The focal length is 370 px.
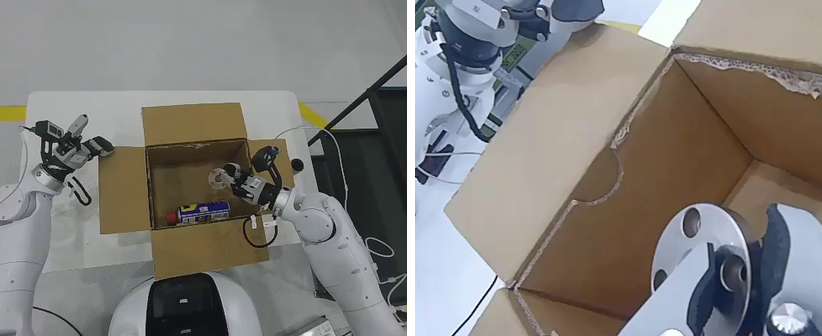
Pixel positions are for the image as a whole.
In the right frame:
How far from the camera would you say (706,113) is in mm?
325

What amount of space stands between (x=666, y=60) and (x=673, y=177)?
94 millimetres

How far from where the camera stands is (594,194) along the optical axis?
0.302 m

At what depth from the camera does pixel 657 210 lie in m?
0.331

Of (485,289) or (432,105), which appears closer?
(432,105)

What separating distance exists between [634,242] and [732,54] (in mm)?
176

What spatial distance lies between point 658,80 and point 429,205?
2.826 m

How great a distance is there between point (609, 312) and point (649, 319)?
10.61 inches

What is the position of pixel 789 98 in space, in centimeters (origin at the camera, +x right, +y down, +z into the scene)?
(10.8, -4.7, 23.2)

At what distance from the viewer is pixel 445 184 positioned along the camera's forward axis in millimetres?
2805

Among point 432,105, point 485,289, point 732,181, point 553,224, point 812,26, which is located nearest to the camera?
point 812,26

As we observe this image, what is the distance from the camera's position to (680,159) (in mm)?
327

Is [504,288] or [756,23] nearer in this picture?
[756,23]

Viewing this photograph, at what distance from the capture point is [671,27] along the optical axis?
0.644 meters

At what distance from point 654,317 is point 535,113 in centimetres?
30.5

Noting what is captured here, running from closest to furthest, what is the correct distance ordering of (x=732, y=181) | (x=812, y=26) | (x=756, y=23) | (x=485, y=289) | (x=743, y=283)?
(x=743, y=283)
(x=812, y=26)
(x=756, y=23)
(x=732, y=181)
(x=485, y=289)

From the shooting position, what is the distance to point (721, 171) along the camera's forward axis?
355 mm

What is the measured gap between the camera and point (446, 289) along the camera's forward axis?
6.756 ft

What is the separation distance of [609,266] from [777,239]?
0.243 m

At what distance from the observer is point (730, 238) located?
0.120 m

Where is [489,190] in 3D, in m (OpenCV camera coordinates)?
(-0.112, 0.023, 0.362)

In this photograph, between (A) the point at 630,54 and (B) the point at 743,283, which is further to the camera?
(A) the point at 630,54

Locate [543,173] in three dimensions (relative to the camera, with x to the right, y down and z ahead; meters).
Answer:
(-0.060, 0.007, 0.327)
